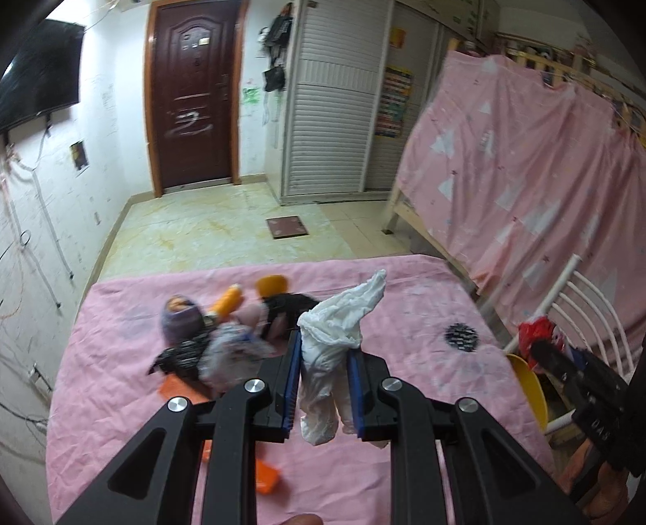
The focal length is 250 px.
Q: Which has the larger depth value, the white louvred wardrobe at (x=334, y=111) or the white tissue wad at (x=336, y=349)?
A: the white louvred wardrobe
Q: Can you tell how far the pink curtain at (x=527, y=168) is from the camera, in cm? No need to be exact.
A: about 89 cm
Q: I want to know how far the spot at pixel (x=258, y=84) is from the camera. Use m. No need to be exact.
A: about 1.84 m
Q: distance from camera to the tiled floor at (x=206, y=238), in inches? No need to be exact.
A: about 65 in
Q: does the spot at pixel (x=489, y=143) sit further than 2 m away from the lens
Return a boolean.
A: false
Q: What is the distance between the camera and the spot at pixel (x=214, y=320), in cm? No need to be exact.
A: about 26 cm
